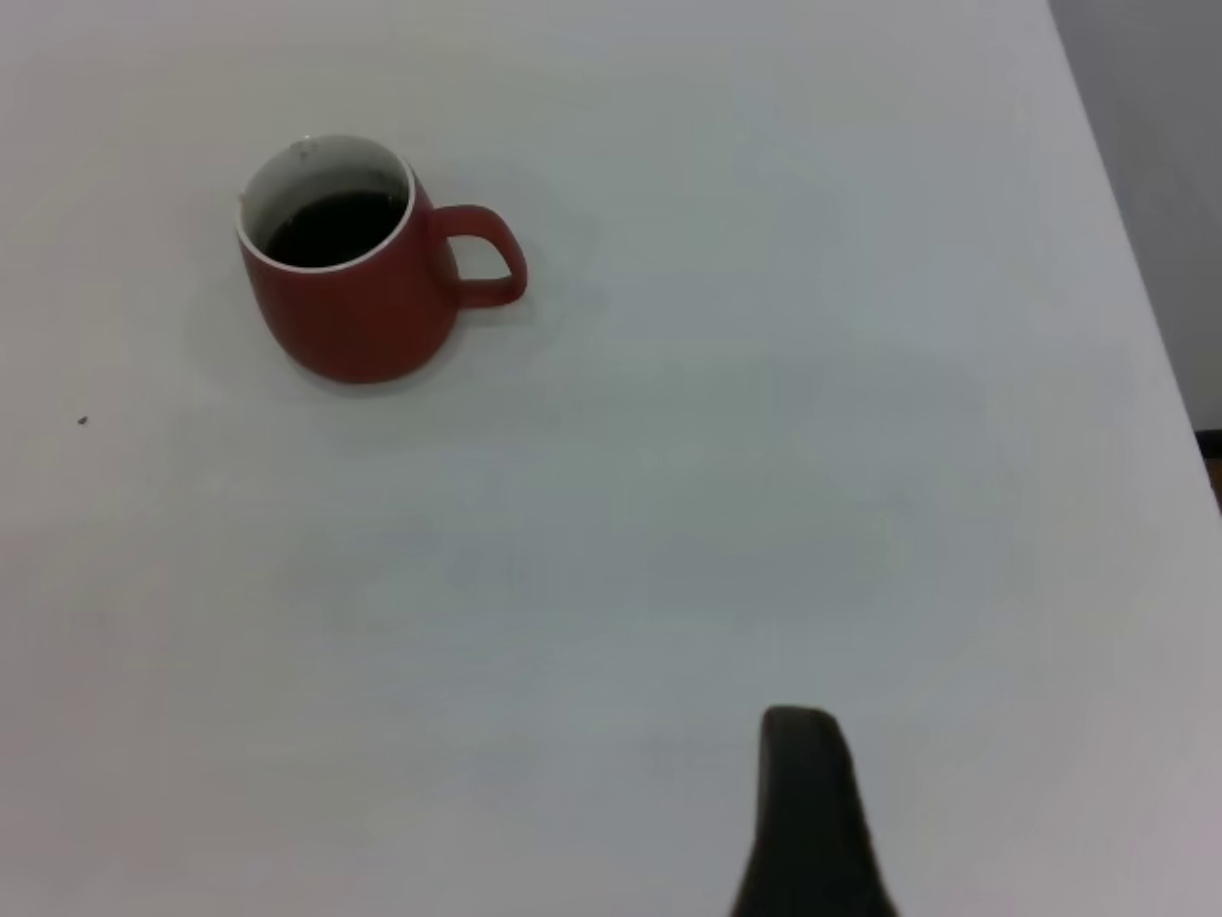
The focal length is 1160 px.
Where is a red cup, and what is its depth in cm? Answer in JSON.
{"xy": [359, 279], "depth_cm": 49.4}
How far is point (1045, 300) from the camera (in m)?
0.59
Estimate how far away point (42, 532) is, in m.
0.54
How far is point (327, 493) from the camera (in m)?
0.55
